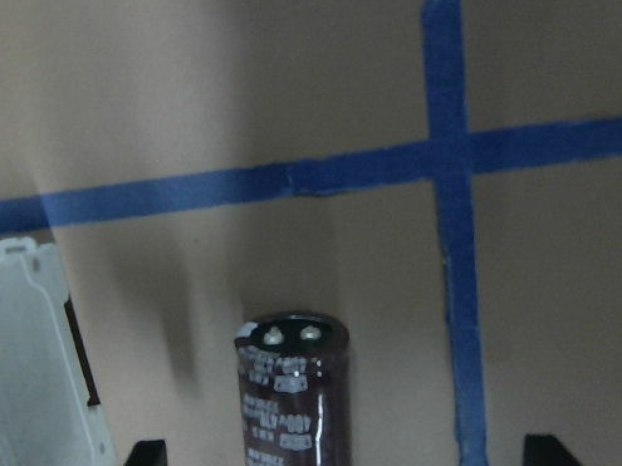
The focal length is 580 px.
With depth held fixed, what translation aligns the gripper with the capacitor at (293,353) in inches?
Left 0.5 in, up 1.3 in

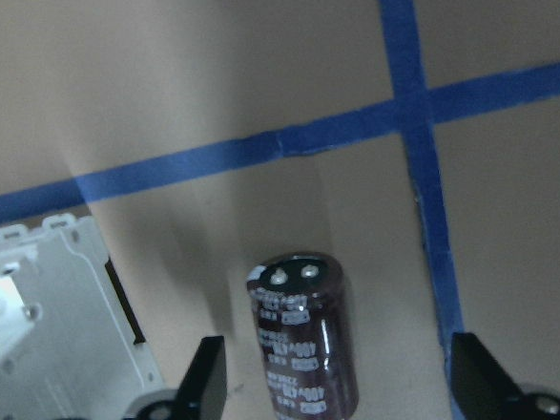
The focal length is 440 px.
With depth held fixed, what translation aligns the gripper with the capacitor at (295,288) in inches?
Left 0.6 in, up 1.3 in

